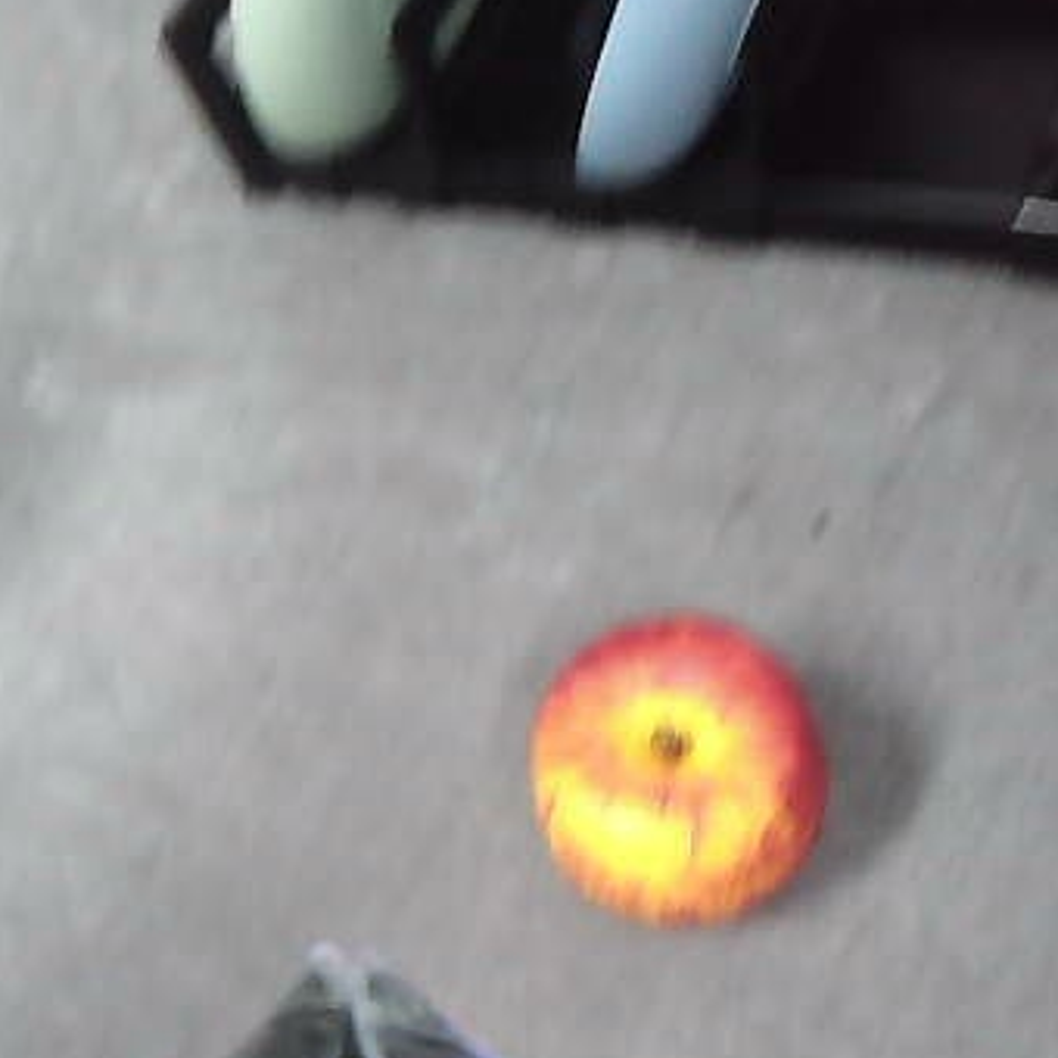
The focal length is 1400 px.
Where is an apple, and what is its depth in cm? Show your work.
Pixel: (683, 776)
Edge pixels: (679, 617), (679, 922)
Apparent size = 922 - 617 = 305 px
Actual size: about 7.2 cm
Depth = focal length * actual size / apparent size = 1400 * 7.2 / 305 = 33.0 cm
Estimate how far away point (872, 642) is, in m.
0.381
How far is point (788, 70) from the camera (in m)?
0.460
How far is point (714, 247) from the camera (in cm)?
46.8
